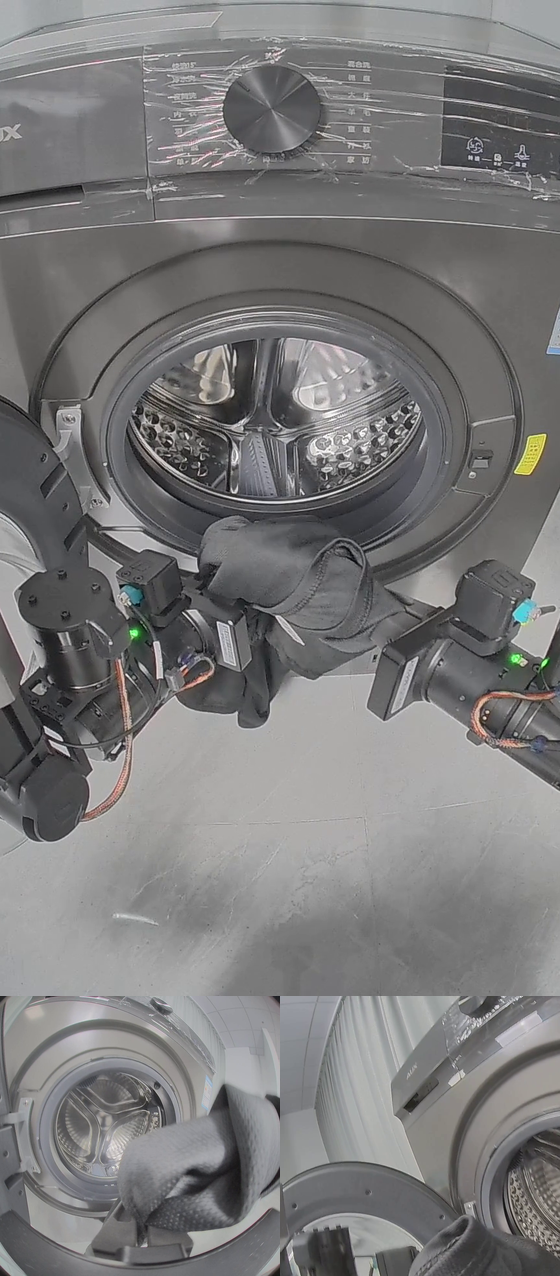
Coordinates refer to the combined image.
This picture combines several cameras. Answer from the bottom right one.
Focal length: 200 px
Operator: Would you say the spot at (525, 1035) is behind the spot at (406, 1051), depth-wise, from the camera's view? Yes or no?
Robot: No
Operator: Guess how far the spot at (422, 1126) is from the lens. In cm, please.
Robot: 40.8
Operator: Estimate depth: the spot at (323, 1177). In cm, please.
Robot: 33.9
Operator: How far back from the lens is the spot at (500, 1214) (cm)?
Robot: 31.5
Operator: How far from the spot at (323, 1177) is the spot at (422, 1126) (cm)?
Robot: 19.7
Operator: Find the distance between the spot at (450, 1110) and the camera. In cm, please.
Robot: 32.8
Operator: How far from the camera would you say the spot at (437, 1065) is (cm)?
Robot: 32.0
